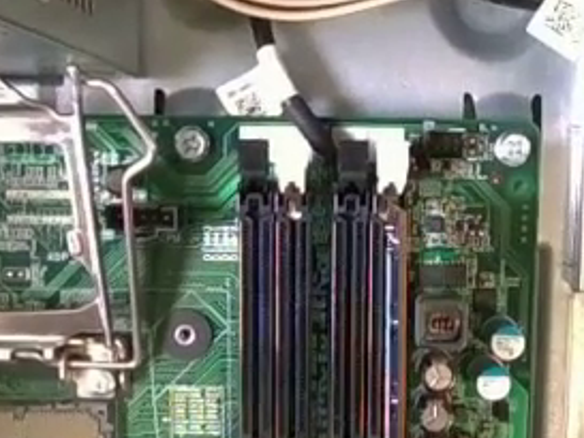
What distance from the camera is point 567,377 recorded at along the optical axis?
20.6 cm

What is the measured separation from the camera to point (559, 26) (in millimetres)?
167

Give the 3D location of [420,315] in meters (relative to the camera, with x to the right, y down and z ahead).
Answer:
(0.029, 0.022, 0.187)

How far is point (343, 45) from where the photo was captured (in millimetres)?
198

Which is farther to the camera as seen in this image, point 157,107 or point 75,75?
point 157,107

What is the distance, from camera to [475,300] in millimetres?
192

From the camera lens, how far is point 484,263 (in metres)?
0.193

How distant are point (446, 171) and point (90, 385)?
0.311ft

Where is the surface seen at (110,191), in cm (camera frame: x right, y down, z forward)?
(-3.9, -0.6, 18.5)

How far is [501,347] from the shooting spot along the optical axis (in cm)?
18.6

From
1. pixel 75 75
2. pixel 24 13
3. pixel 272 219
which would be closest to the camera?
pixel 24 13

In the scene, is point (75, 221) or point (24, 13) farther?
point (75, 221)

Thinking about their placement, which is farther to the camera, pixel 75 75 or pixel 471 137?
pixel 471 137

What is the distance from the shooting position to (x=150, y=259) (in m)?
0.194

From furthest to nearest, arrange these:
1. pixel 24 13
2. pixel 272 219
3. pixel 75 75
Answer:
pixel 272 219, pixel 75 75, pixel 24 13

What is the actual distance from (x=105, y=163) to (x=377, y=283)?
65 mm

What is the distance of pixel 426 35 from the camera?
0.198 metres

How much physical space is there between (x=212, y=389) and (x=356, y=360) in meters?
0.035

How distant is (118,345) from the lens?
19.1cm

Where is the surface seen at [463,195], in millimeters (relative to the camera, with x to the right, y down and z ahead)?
(39, -5, 191)

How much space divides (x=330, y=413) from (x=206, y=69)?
8.4cm

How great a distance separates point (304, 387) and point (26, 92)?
8.6 centimetres
